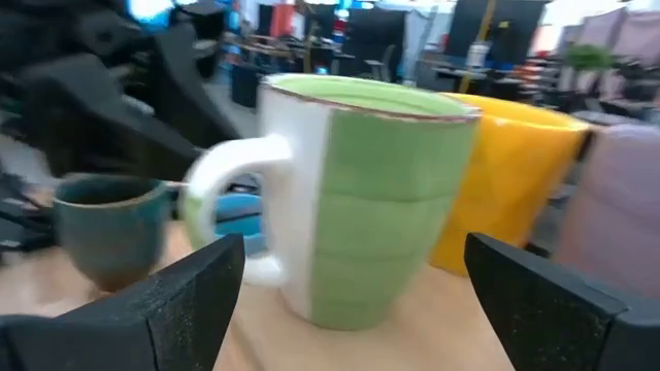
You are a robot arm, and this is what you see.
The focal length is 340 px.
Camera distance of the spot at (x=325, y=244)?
From the viewpoint of this photo, the spot at (x=325, y=244) is 121 mm away.
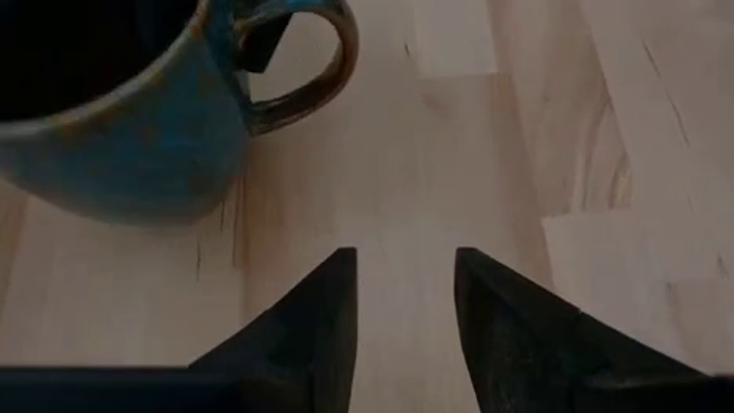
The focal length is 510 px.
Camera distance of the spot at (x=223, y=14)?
From the viewpoint of this photo, the spot at (x=223, y=14) is 153 mm away.
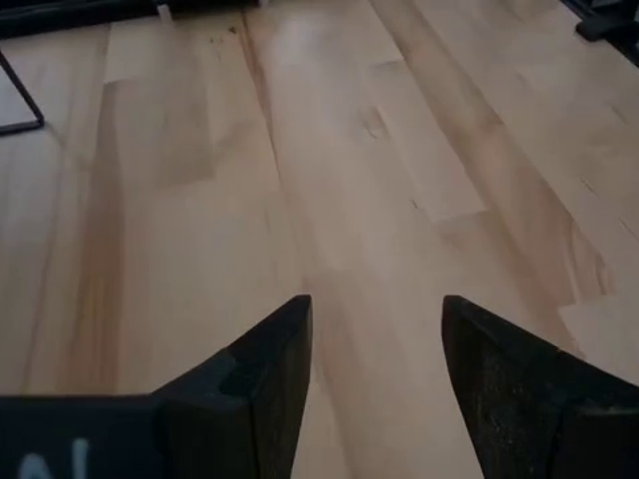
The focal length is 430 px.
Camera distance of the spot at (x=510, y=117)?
From the viewpoint of this photo, the spot at (x=510, y=117) is 341 mm away.
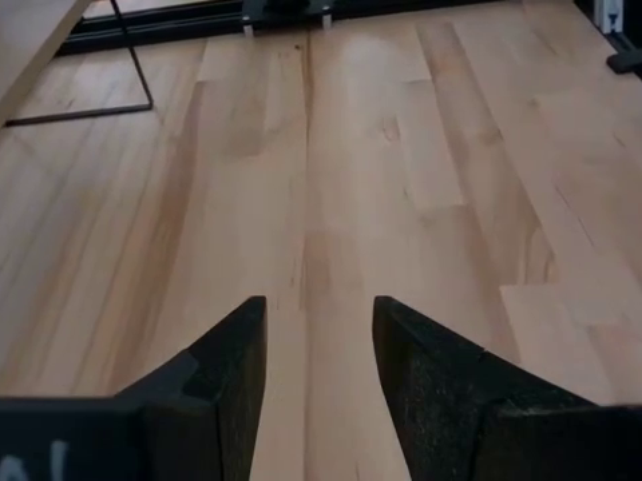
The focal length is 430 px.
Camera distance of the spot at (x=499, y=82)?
From the viewpoint of this photo, the spot at (x=499, y=82) is 474 mm away.
